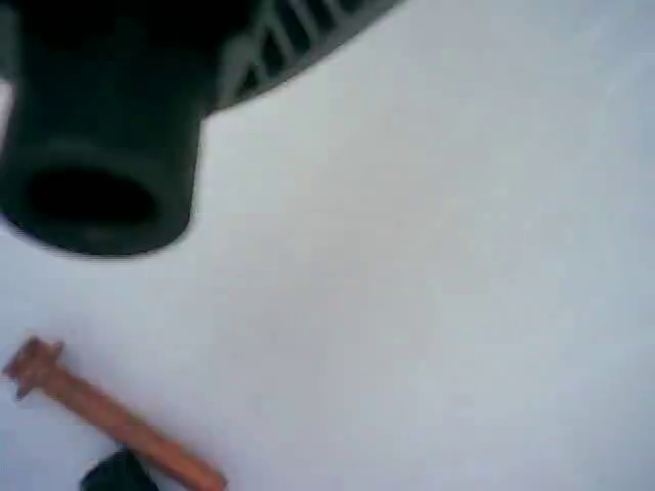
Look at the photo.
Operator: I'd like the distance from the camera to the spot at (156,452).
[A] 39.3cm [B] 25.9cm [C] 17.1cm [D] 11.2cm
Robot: [B]
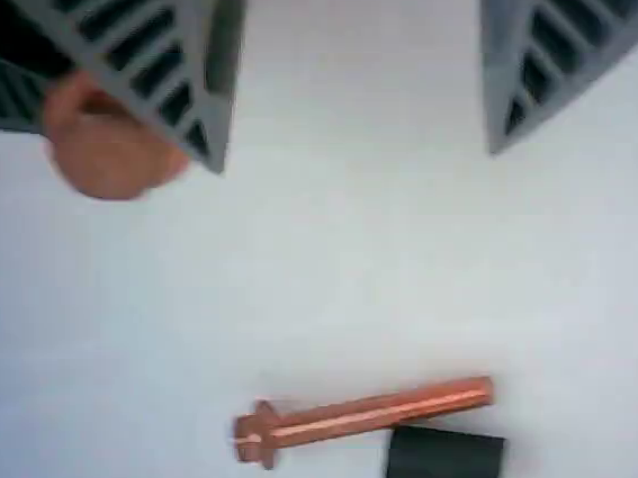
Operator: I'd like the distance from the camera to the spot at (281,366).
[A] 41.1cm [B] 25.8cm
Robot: [B]
